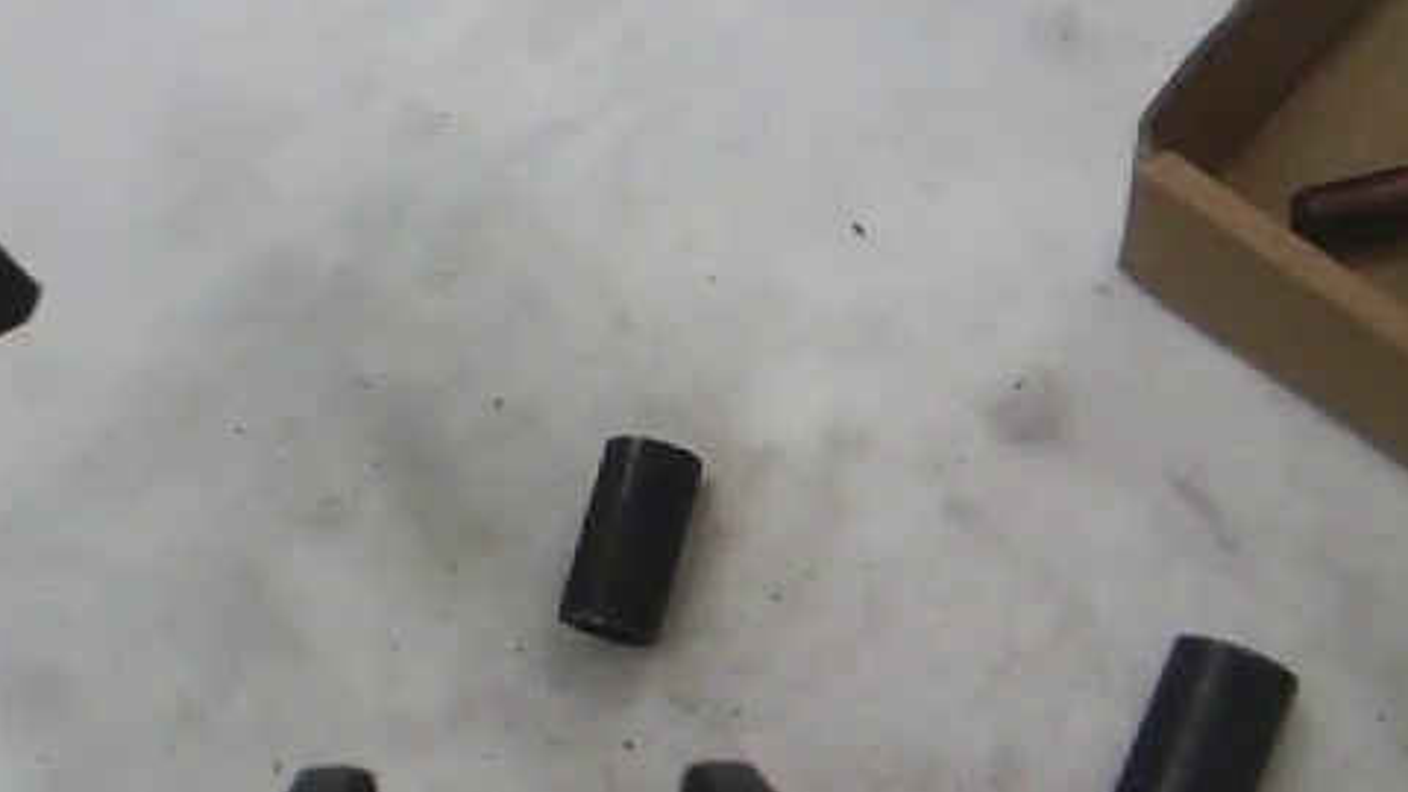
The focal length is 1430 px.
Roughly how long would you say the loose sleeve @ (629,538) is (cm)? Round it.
About 4 cm.
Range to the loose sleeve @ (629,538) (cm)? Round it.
The depth is 24 cm.
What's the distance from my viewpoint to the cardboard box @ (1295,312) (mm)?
Around 216 mm.
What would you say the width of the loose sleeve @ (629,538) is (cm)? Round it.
roughly 2 cm
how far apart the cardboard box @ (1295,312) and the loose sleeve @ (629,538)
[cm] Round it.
Around 11 cm.
